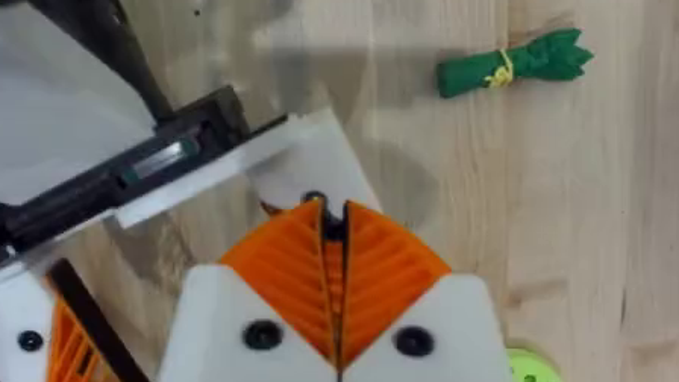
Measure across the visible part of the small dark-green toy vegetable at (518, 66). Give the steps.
Actual span ≈ 9.8 cm
Opposite edges: (437, 88), (587, 49)
Span in the image = √((587 - 437)² + (88 - 49)²) = 155 px
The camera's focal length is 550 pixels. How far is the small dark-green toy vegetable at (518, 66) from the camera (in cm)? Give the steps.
Depth = focal length · actual span / span in the image = 550 · 9.8 / 155 = 34.8 cm
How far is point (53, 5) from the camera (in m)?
0.187
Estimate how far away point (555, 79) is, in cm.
37.8
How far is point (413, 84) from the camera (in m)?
0.385
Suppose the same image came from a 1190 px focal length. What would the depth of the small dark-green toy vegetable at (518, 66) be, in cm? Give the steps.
Depth = focal length · actual span / span in the image = 1190 · 9.8 / 155 = 75.2 cm
